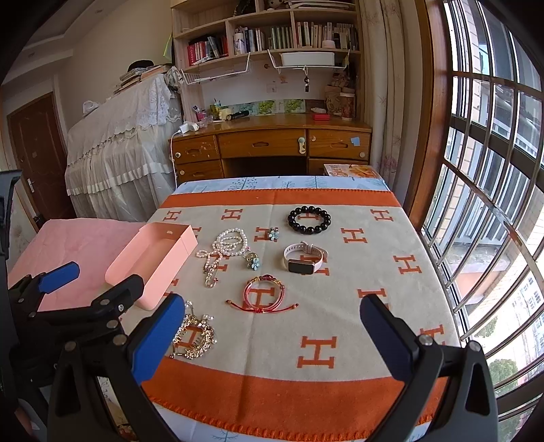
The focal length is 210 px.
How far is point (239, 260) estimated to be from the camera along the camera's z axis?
14.38 inches

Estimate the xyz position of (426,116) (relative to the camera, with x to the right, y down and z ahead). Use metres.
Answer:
(0.620, -0.475, 0.567)

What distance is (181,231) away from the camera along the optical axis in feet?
1.299

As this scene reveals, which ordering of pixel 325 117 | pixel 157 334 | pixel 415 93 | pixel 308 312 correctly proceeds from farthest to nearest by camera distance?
pixel 325 117, pixel 415 93, pixel 308 312, pixel 157 334

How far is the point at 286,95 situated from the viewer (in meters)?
1.270

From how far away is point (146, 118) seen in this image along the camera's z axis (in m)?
1.034

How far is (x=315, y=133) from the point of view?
948 millimetres

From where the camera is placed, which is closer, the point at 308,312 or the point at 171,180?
the point at 308,312

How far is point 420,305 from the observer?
0.823 ft

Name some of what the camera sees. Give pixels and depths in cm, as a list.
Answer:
- wooden desk [272,143]: 102.8 cm

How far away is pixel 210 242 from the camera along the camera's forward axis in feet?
1.349

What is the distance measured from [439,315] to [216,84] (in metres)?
1.783

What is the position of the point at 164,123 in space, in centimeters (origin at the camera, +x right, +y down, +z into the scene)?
(-72.4, -74.5, 111.4)

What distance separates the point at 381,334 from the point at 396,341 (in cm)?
1.3

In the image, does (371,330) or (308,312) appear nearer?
(371,330)

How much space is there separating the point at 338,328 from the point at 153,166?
1.349 m

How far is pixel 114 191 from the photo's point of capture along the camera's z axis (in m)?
1.240

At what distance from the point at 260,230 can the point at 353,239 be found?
0.185 meters
